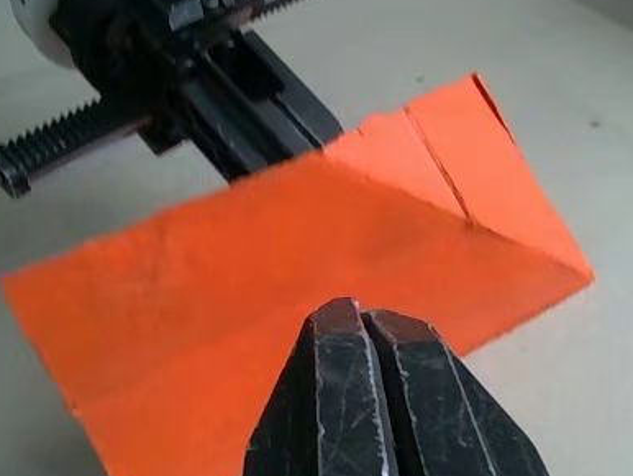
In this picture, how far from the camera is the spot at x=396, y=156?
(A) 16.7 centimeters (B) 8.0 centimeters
A
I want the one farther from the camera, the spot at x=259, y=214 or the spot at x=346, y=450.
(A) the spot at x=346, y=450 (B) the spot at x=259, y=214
B
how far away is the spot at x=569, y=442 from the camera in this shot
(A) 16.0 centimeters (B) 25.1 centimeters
A
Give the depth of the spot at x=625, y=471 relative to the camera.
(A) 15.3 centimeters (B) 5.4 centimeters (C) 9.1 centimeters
A
